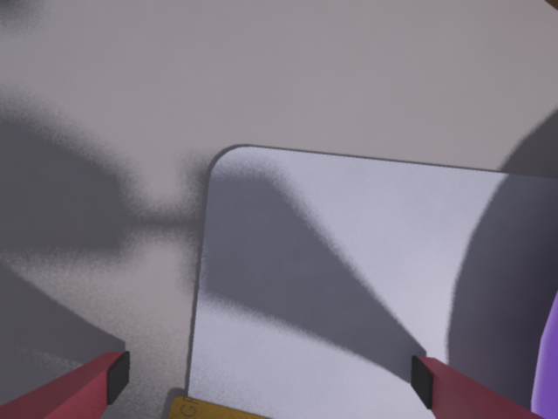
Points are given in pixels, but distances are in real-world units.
Prompt: Length of the straight line joining point column 468, row 105 and point column 418, row 23? A rough figure will do.
Response: 0.03 m.

Prompt: From where this photo was taken, how far away is point column 331, row 125? A rough figure will do.
Response: 0.14 m.

Prompt: What's the depth of point column 203, row 358 in this frame? A rough figure will do.
Response: 0.14 m.

Prompt: Estimate the distance that separates point column 203, row 358 and point column 70, row 165. A rough figure will do.
Response: 0.08 m.

